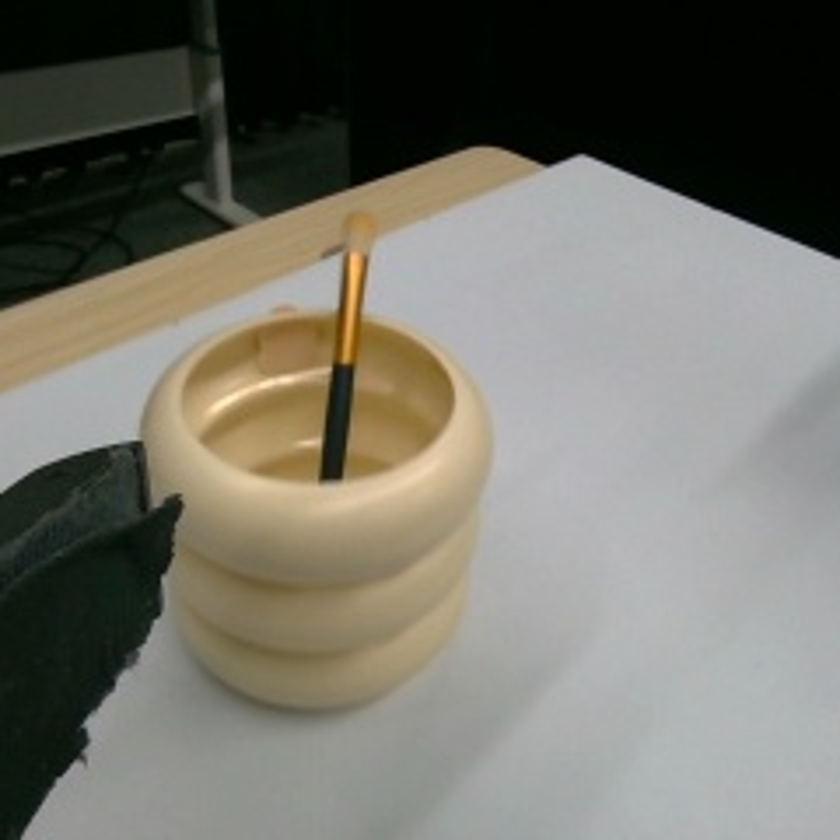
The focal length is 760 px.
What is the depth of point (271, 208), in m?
1.963
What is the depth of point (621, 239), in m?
0.535
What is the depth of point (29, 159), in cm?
190.5
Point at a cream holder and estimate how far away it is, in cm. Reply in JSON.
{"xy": [320, 568], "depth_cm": 20.1}
